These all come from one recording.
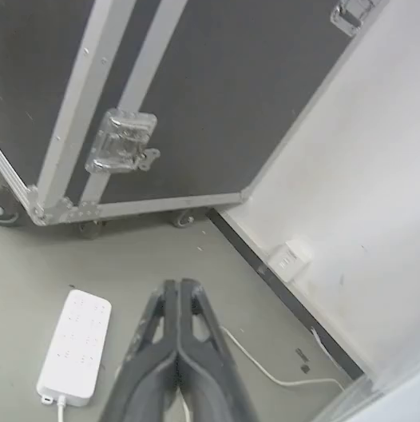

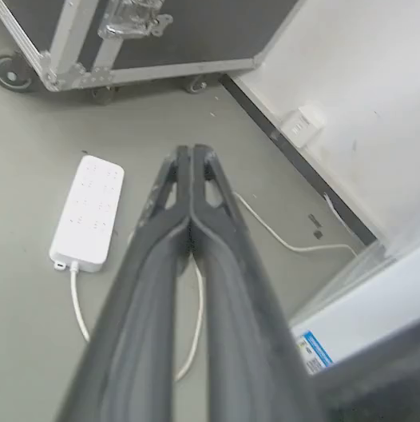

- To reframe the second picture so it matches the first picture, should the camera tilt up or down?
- Up
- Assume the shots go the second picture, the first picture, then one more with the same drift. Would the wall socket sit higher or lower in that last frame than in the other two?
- Lower
